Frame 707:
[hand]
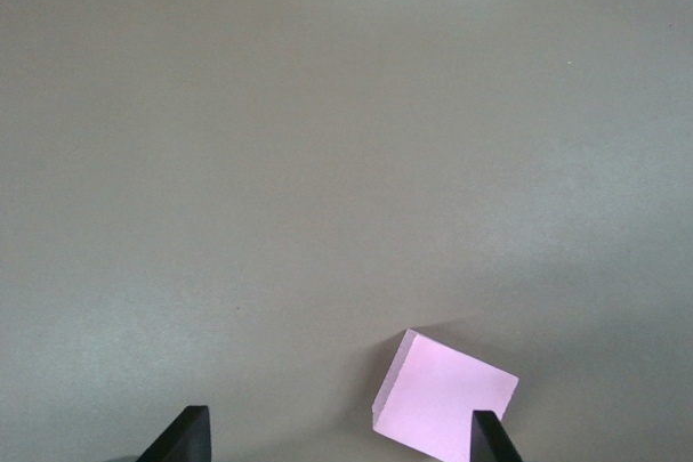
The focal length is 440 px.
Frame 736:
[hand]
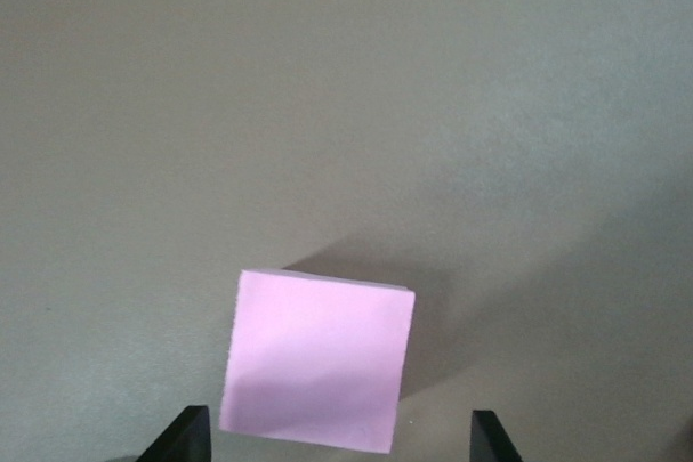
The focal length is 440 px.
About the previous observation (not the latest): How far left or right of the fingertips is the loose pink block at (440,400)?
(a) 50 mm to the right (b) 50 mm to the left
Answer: a
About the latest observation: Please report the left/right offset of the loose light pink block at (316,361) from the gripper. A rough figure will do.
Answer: 8 mm to the left
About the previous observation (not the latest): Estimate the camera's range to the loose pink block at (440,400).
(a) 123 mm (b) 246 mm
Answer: b
